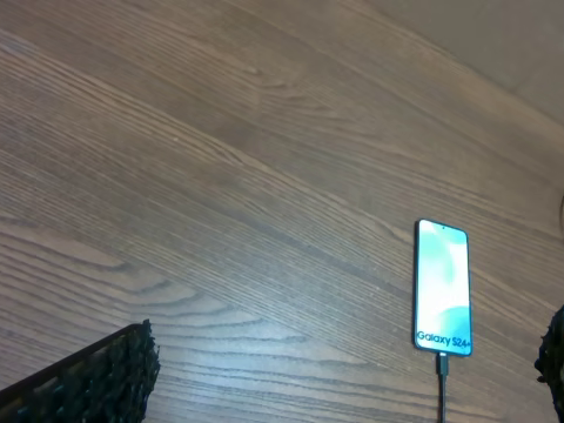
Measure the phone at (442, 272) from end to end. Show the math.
Real size ≈ 15.3 cm
Edge pixels: (442, 225), (442, 351)
Size in the image = 351 − 225 = 126 px
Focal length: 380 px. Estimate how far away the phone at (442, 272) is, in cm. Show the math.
Depth = focal length × real size / size in the image = 380 × 15.3 / 126 = 46.1 cm
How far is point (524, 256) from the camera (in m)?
0.538
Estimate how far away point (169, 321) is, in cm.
33.7
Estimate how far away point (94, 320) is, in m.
0.316
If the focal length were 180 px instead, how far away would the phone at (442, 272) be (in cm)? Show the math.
Depth = focal length × real size / size in the image = 180 × 15.3 / 126 = 21.9 cm
